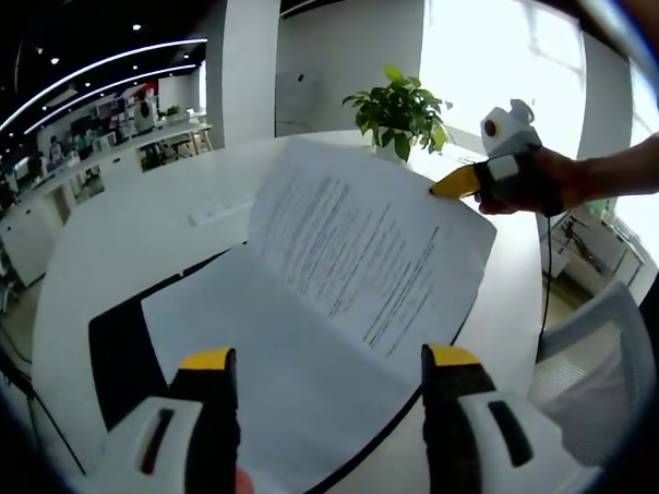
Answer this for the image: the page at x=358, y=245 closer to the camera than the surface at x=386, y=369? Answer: nope
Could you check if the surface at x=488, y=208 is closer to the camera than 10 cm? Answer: nope
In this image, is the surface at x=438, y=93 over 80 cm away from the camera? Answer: yep
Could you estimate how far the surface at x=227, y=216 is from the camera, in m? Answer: Around 0.419 m.
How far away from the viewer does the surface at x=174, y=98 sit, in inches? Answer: 177.3 in.
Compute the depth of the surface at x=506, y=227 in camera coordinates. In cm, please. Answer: 46.8 cm.
